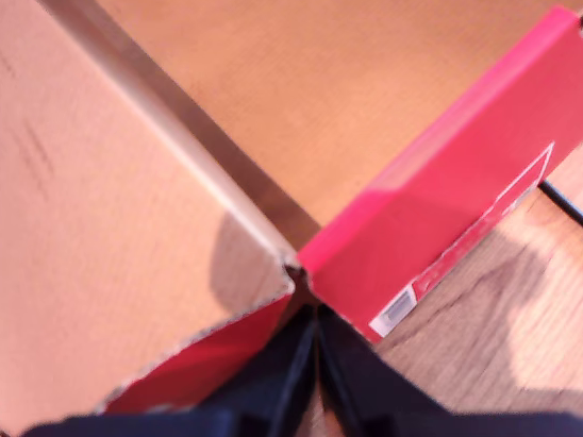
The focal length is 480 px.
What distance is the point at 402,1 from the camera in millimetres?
263

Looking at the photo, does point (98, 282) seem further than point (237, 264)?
Yes

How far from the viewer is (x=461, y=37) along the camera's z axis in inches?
9.57

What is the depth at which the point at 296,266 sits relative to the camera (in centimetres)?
10.2

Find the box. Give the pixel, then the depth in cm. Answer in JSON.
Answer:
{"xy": [451, 208], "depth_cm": 13.7}

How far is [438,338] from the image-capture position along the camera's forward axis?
0.663 feet

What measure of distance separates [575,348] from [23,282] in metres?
0.211

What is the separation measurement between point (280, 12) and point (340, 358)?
245 mm

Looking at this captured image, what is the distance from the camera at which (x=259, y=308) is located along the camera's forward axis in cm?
10.1

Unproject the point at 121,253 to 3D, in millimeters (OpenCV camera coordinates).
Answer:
(-47, 10, 135)

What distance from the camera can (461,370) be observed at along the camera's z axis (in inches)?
7.68

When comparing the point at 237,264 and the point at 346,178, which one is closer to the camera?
the point at 237,264

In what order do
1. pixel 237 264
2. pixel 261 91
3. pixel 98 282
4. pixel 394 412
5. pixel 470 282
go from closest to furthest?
pixel 394 412 → pixel 237 264 → pixel 98 282 → pixel 470 282 → pixel 261 91

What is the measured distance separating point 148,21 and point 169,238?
0.251 metres

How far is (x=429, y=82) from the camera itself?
239 millimetres

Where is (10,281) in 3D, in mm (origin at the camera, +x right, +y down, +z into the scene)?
(-111, 25, 194)

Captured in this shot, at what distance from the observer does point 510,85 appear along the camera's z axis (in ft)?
0.344
